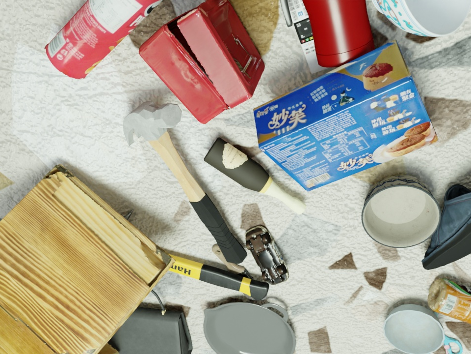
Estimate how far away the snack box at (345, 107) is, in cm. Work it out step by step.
Edges: (264, 152), (416, 86)
Real span ≈ 22.6 cm
Span in pixels = √((416 − 264)² + (152 − 86)²) = 166 px
Focal length ≈ 450 px
Depth = focal length × real span / span in pixels = 450 × 22.6 / 166 = 61.3 cm
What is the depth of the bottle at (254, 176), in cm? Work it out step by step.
Edges: (210, 148), (305, 209)
Real span ≈ 18.5 cm
Span in pixels = √((305 − 210)² + (209 − 148)²) = 113 px
Depth = focal length × real span / span in pixels = 450 × 18.5 / 113 = 73.7 cm
